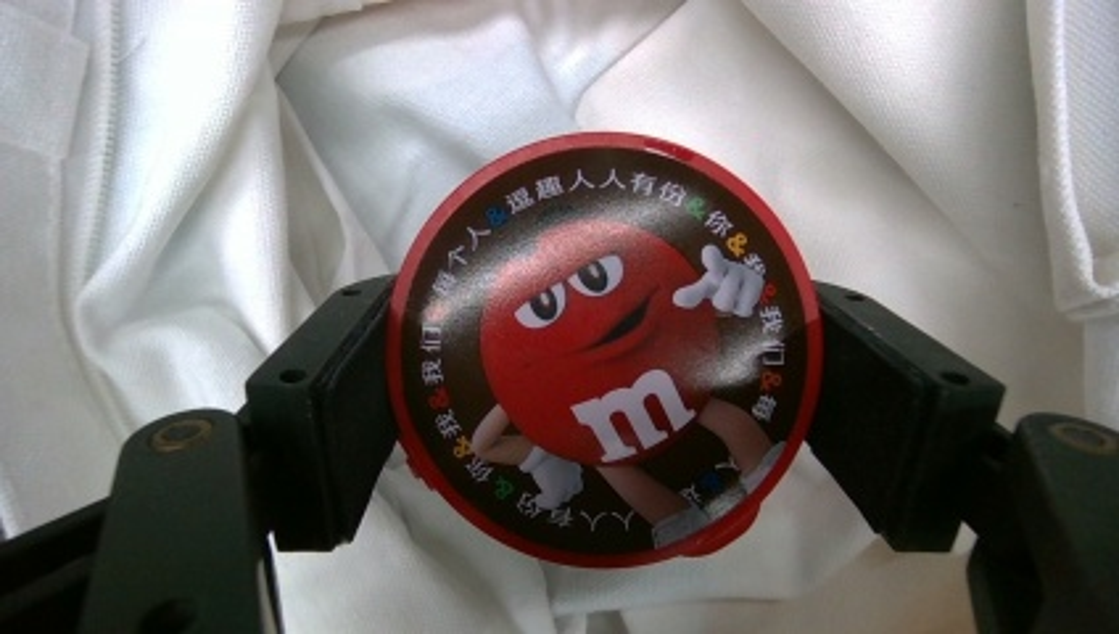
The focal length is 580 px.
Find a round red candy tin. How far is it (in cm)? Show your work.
Pixel: (608, 350)
Edge pixels: (389, 350), (819, 350)
Span in pixels = 819 - 389 = 430 px
Physical span: about 6.5 cm
Depth = focal length * physical span / span in pixels = 580 * 6.5 / 430 = 8.8 cm
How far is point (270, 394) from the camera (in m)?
0.068
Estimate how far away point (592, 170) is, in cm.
8.6
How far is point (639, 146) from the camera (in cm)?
8.6
